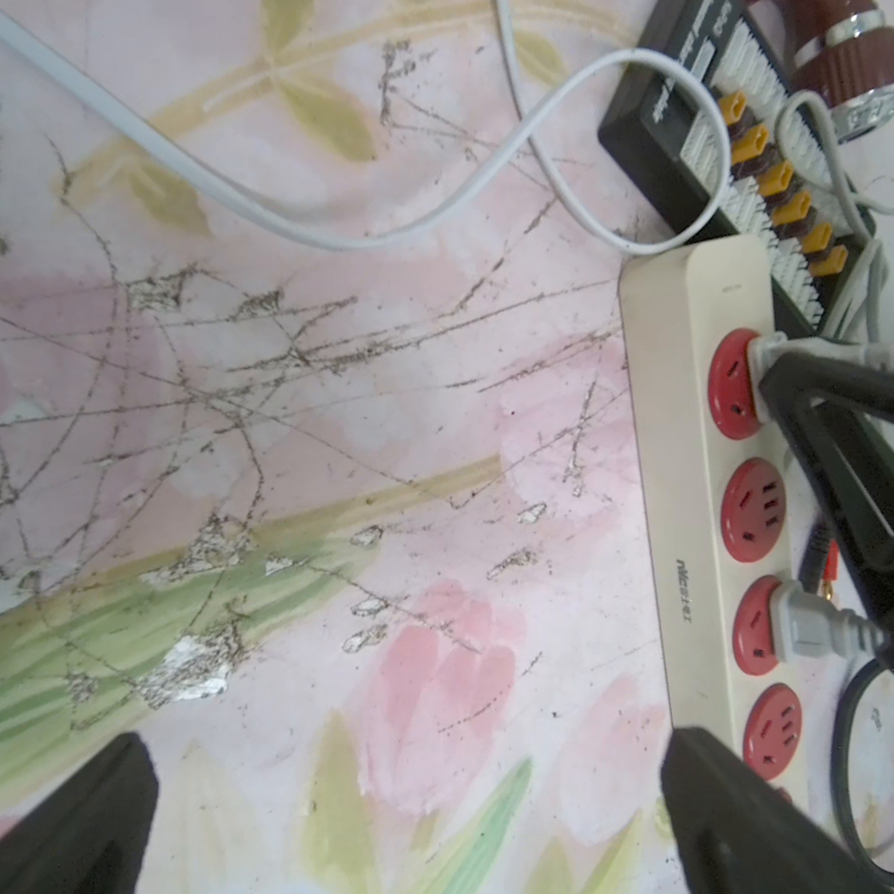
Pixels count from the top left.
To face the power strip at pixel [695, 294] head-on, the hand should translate 0.095 meters right and 0.052 meters up.
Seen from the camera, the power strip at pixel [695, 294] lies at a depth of 0.180 meters.
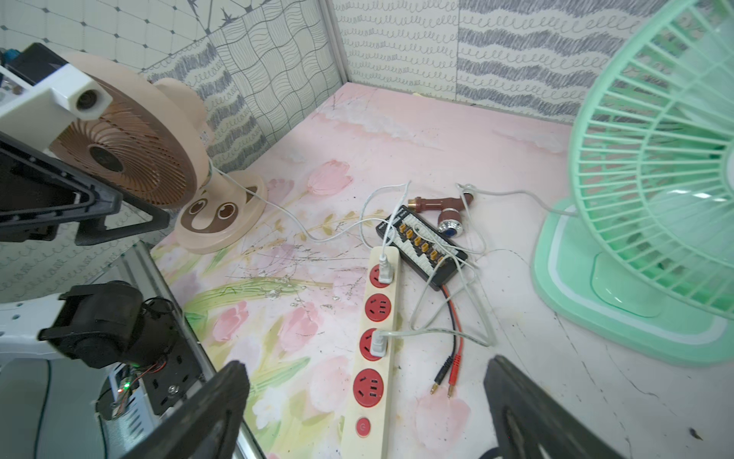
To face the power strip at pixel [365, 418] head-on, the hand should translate 0.001 meters right and 0.221 meters down.
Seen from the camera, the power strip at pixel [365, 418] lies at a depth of 0.287 meters.
